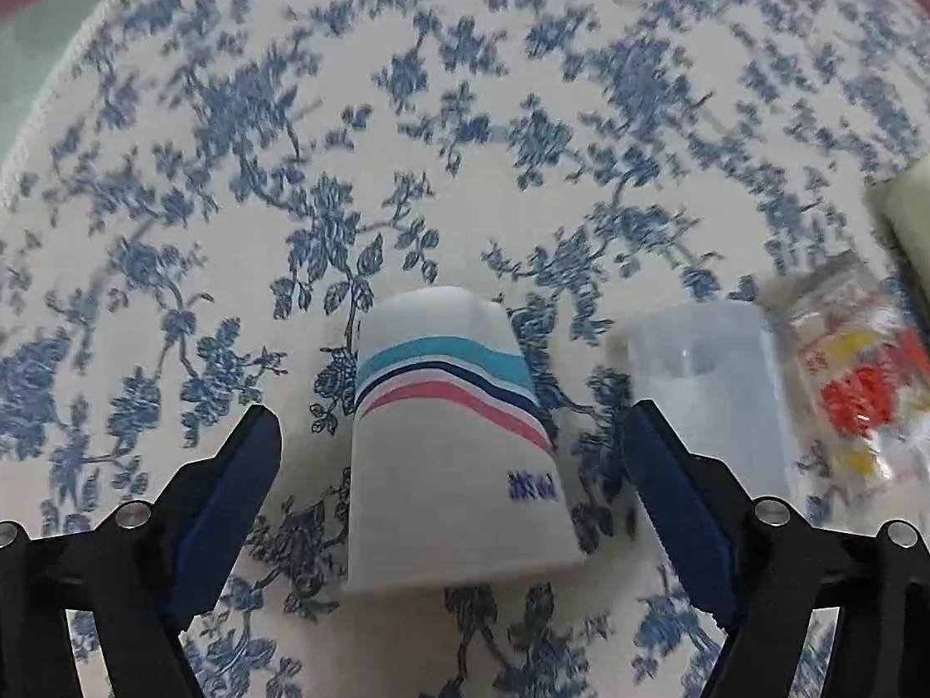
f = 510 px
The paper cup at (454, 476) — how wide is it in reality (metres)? 0.053 metres.
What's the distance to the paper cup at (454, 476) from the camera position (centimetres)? 11.9 centimetres.
